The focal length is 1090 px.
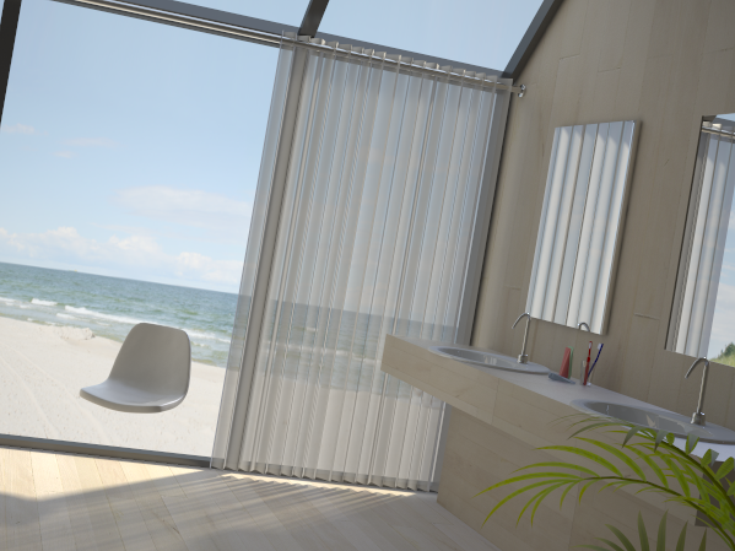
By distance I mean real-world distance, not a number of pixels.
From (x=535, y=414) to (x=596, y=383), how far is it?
74 centimetres

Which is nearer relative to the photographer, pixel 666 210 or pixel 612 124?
pixel 666 210

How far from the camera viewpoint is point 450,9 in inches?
605

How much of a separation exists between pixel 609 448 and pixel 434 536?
311 cm

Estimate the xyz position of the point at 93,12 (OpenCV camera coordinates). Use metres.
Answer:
(-3.79, -3.64, 14.66)

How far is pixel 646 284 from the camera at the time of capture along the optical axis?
425cm

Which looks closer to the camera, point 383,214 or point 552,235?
point 552,235

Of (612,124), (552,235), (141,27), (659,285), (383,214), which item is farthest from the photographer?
(141,27)

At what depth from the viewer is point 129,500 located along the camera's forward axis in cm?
439

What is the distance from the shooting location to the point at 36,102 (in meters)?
14.5

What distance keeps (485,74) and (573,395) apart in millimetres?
1994

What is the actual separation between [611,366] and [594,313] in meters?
0.24

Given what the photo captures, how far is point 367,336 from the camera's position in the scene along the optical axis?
5.34 m

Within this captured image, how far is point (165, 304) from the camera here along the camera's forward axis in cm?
1517

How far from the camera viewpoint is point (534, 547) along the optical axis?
448cm

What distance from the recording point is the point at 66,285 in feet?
48.7

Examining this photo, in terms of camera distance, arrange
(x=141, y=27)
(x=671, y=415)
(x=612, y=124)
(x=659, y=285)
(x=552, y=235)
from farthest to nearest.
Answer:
1. (x=141, y=27)
2. (x=552, y=235)
3. (x=612, y=124)
4. (x=659, y=285)
5. (x=671, y=415)

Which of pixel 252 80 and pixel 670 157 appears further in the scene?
pixel 252 80

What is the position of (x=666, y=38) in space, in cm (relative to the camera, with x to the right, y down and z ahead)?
(117, -93, 434)

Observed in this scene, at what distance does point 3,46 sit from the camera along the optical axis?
472 centimetres

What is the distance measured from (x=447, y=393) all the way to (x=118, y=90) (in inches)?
449

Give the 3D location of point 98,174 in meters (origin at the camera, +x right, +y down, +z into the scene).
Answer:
(-3.74, -1.40, 14.84)

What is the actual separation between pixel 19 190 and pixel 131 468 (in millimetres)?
10509
